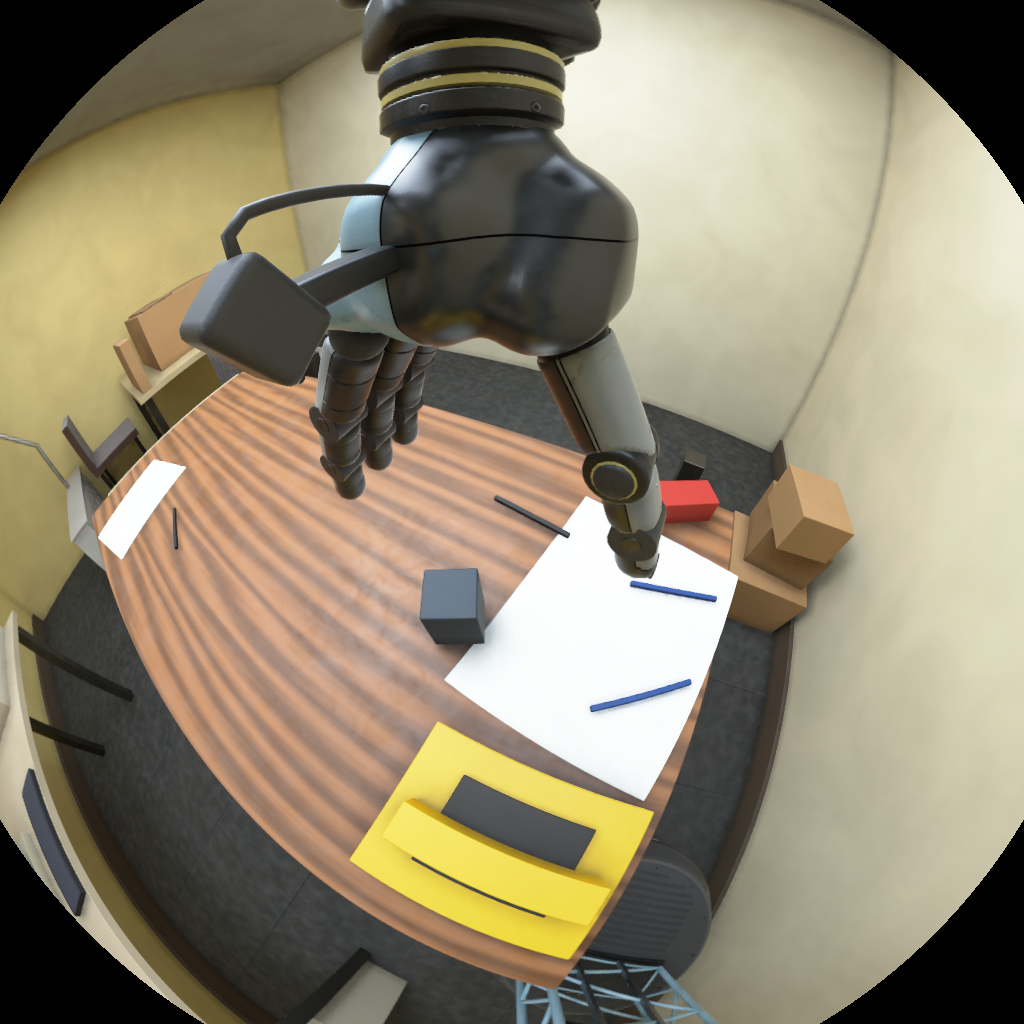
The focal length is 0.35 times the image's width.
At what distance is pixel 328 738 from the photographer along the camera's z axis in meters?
0.33

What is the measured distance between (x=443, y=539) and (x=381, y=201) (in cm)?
46.3

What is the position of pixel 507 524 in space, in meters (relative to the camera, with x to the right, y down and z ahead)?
(-0.007, 0.018, 0.522)

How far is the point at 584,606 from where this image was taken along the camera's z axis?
0.44 metres

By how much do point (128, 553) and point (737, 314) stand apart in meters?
2.49

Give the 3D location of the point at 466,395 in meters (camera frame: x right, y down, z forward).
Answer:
(-0.278, -0.712, 2.111)

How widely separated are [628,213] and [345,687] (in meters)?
0.48

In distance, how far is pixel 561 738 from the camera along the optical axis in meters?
0.34

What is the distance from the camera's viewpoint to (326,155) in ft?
4.77

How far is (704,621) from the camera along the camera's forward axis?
16.43 inches

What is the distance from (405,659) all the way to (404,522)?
0.21m

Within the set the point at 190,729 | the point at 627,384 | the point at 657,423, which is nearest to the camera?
the point at 627,384

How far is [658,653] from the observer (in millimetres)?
395

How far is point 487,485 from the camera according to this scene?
1.868 ft

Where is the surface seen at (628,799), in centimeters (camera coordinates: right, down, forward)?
(12.6, 31.2, 28.9)

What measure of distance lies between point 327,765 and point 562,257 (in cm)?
47.9

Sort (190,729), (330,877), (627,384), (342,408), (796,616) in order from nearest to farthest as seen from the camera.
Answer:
(627,384) < (342,408) < (330,877) < (190,729) < (796,616)

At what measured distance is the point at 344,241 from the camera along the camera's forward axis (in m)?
0.07

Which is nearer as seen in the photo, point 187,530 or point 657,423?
point 187,530

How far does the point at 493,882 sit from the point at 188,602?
0.59 metres

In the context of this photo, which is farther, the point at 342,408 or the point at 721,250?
the point at 721,250

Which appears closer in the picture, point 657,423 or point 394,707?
point 394,707

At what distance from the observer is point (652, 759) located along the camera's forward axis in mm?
314
